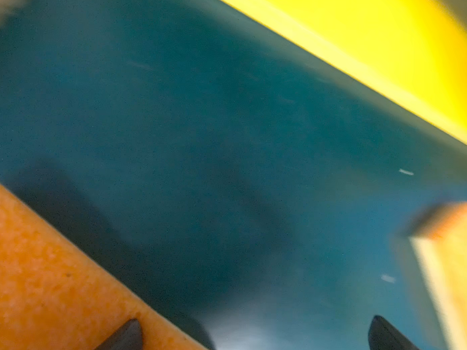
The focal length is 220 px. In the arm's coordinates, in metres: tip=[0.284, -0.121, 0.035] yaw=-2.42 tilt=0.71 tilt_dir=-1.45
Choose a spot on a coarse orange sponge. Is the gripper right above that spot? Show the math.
Coarse orange sponge: at (26, 271)
Spot straight below the gripper: (228, 307)
Error right in the picture ≈ -0.079 m
Error up in the picture ≈ 0.027 m
Picture right, in the arm's axes = (cos(yaw), sin(yaw)) = (cos(-2.42), sin(-2.42)) = (-0.751, -0.661)
Picture up, in the arm's axes = (-sin(yaw), cos(yaw)) = (0.661, -0.751)
Move = error right * picture right + error up * picture up = -0.079 * (-0.751, -0.661) + 0.027 * (0.661, -0.751) = (0.077, 0.032) m
Target = tip + move = (0.284, -0.121) + (0.077, 0.032) = (0.361, -0.089) m
Length of the move = sqrt(0.077^2 + 0.032^2) = 0.083 m
Lined up (within 0.02 m)? 0.083 >= 0.02, so no
